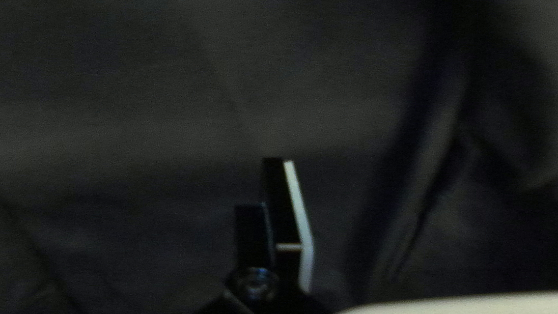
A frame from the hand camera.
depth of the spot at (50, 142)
7.8 inches
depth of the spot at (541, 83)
7.9 inches
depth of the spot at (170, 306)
10.7 inches
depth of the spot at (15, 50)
6.8 inches
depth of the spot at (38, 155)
7.9 inches
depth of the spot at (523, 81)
7.9 inches
